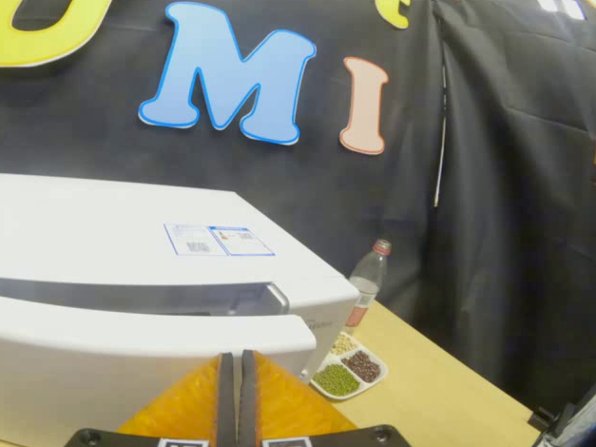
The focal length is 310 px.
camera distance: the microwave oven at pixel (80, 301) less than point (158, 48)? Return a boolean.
true
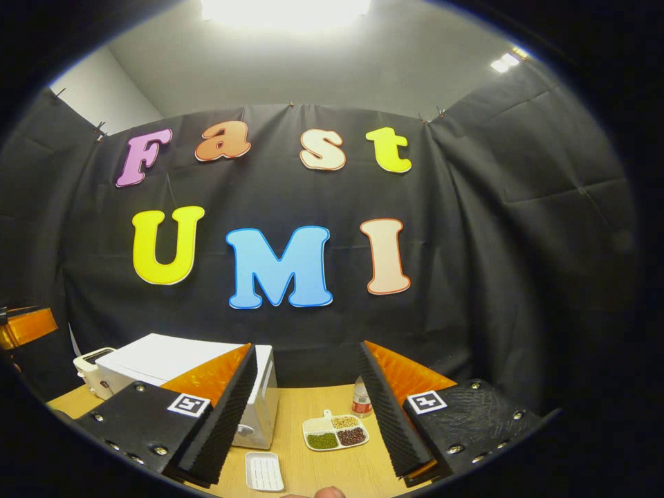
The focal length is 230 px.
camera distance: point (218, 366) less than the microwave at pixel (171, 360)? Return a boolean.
true
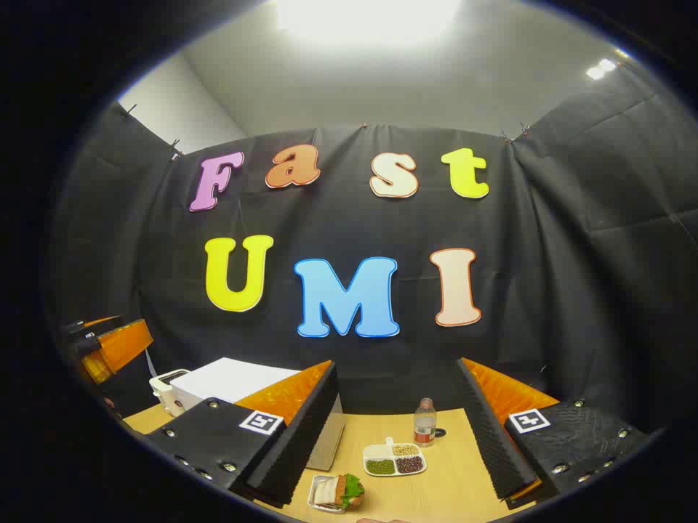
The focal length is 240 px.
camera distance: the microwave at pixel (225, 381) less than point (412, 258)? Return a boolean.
true
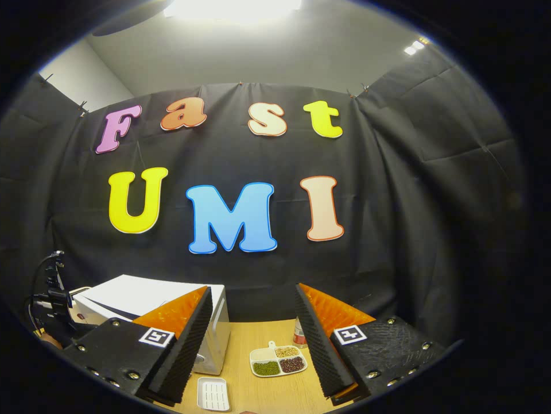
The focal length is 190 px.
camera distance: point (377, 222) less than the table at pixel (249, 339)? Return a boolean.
false
